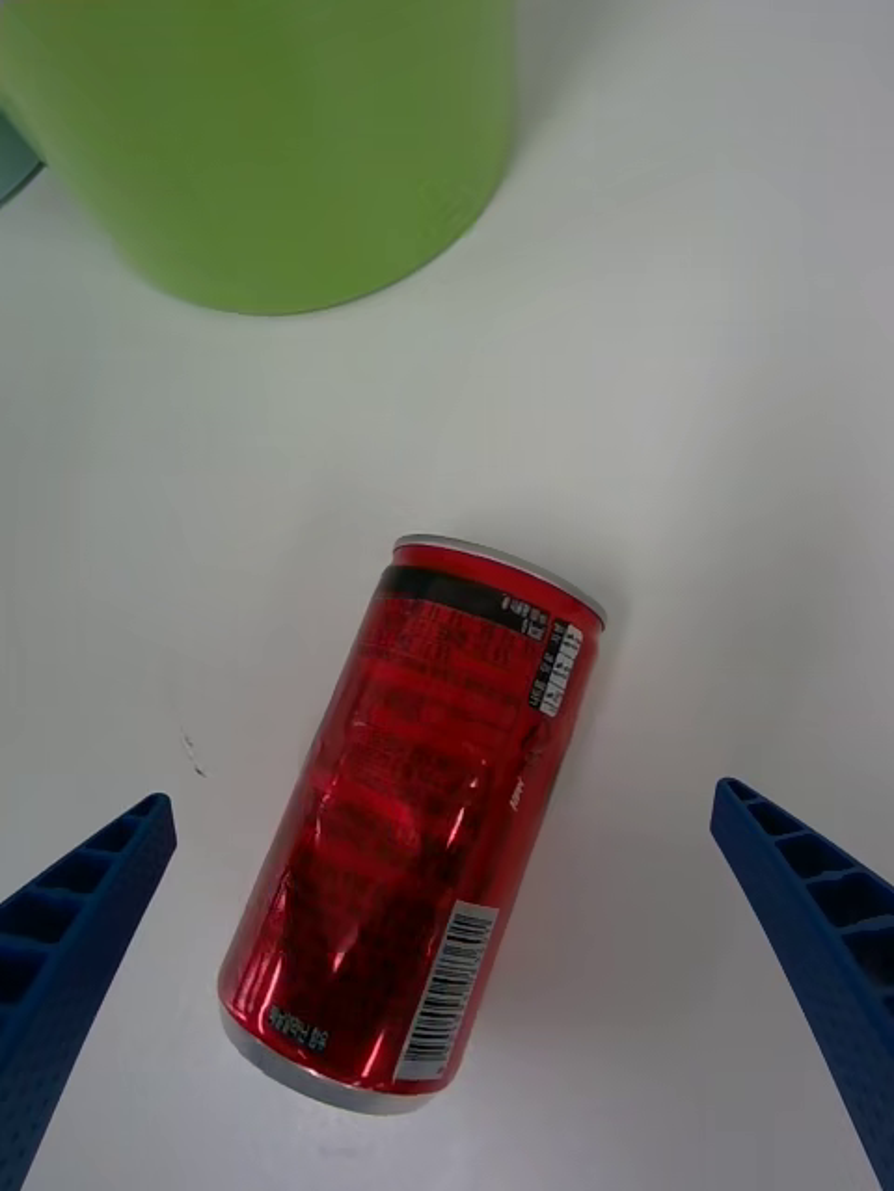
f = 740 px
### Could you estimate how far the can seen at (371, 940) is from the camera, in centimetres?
13.2 cm

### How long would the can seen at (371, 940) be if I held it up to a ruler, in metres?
0.105 m

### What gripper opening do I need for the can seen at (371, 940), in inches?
1.9 in

